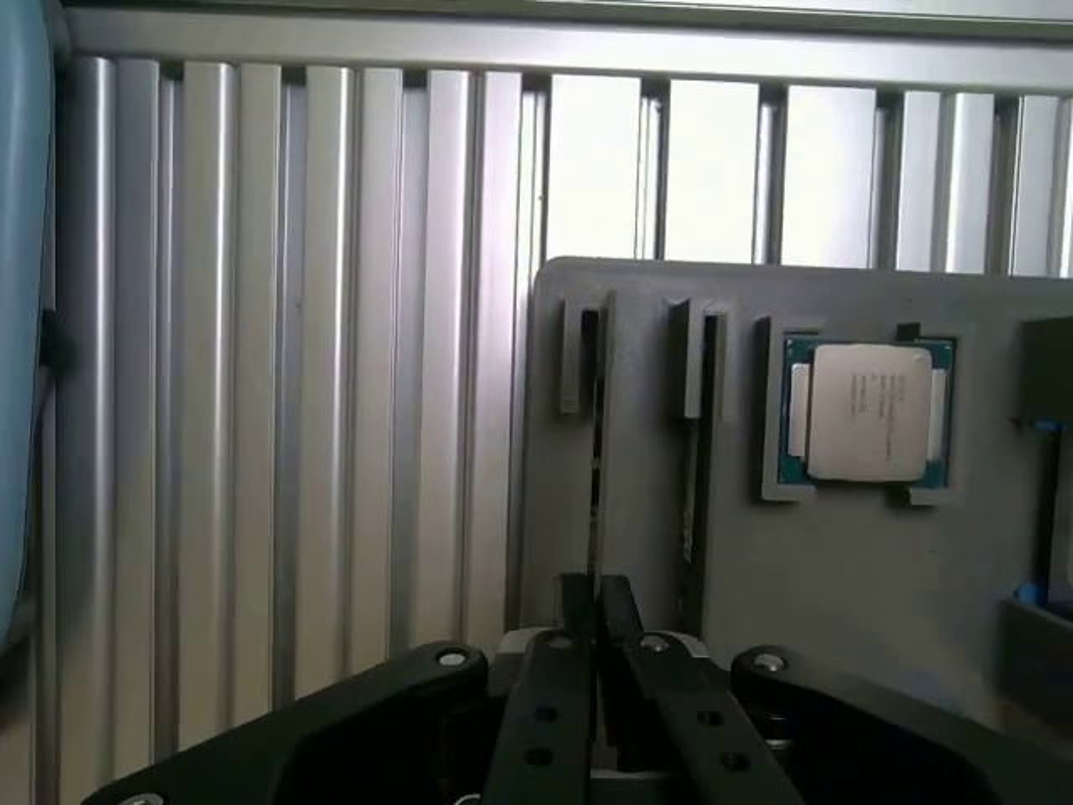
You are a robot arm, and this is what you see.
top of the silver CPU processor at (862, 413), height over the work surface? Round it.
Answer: 2 cm
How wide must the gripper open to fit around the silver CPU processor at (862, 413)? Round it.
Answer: 5 cm
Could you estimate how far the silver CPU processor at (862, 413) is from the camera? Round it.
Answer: 20 cm
